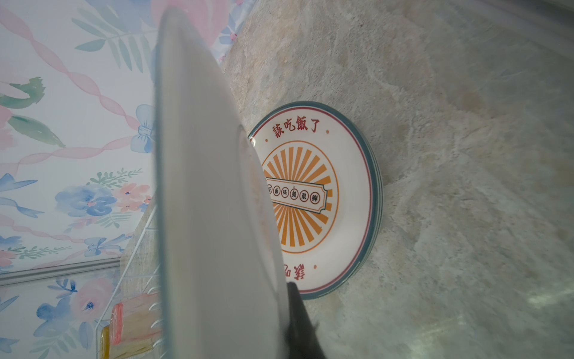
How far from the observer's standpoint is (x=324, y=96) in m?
0.245

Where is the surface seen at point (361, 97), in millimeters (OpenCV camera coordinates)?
(96, -81, 213)

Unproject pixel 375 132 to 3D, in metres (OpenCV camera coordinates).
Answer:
(0.104, -0.044, 0.201)

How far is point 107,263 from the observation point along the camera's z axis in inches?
33.52

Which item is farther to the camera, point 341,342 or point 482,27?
point 341,342

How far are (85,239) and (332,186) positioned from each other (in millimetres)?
898

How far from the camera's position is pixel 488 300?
0.457 ft

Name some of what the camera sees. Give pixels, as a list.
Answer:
- printed plate (211, 202)

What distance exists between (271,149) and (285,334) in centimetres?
21.8

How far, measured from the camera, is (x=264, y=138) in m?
0.271

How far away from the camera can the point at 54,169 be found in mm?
484

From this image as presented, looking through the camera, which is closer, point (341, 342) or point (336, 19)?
point (341, 342)

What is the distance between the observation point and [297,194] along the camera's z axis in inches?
9.30

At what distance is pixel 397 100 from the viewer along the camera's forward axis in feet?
0.623

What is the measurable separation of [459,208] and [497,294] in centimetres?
5.5

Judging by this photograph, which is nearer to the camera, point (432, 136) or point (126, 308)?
point (432, 136)

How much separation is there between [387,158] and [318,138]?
0.228ft

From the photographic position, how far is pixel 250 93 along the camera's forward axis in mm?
344
